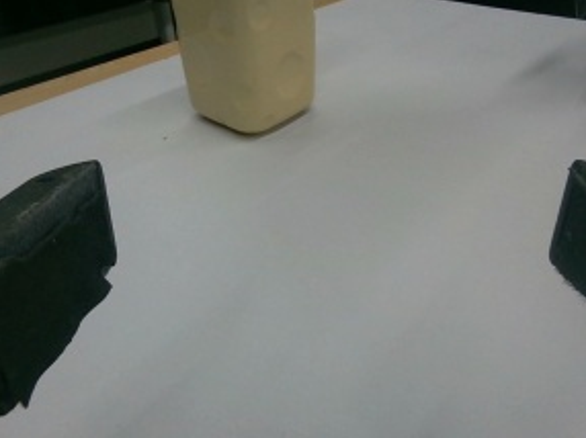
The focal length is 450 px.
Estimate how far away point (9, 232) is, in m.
0.062
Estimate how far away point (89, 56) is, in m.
1.714
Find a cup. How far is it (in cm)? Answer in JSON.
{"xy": [244, 44], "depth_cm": 28.9}
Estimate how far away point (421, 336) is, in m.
0.194
